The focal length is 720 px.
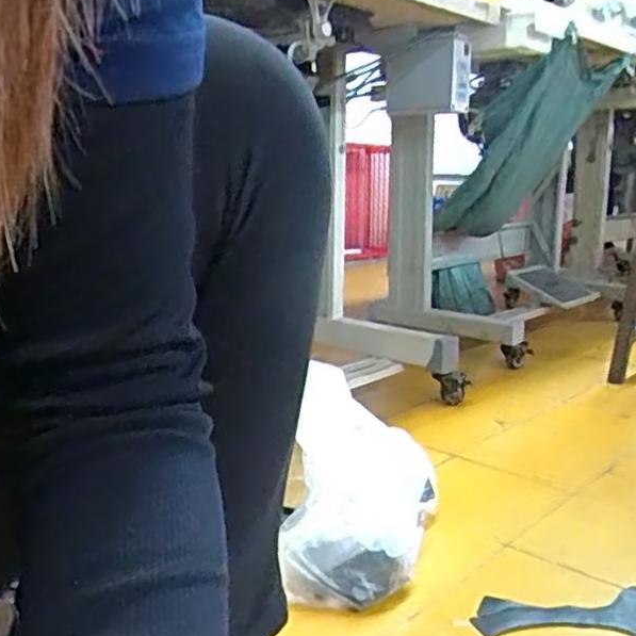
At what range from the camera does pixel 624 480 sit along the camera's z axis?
1.033m

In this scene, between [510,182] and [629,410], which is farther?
[510,182]

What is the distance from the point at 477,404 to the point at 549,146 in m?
0.704

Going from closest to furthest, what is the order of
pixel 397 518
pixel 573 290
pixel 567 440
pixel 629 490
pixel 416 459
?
pixel 397 518 → pixel 416 459 → pixel 629 490 → pixel 567 440 → pixel 573 290

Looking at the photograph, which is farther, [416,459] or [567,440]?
[567,440]

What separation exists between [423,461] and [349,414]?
0.110m

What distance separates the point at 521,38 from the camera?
1.329 metres

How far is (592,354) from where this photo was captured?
4.931 feet

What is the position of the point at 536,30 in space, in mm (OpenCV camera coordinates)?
(401, -528, 1309)

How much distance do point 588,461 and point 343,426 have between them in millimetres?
473

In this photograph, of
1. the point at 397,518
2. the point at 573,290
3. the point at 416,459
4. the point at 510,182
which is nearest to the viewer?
the point at 397,518

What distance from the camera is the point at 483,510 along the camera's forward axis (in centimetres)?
95.1

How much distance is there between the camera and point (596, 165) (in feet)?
7.077

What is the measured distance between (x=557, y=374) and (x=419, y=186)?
0.511 metres

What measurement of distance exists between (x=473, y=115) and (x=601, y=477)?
0.894 metres

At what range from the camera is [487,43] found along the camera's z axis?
137.6cm

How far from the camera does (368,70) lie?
138.5 centimetres

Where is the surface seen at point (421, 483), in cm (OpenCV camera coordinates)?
(12.7, 20.3, 88.6)

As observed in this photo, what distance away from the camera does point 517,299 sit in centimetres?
200.8

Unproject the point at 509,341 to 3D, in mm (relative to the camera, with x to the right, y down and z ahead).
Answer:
(410, 50, 1530)

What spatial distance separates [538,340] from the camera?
68.91 inches

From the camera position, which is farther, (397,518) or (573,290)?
(573,290)

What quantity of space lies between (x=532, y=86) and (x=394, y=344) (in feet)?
2.111
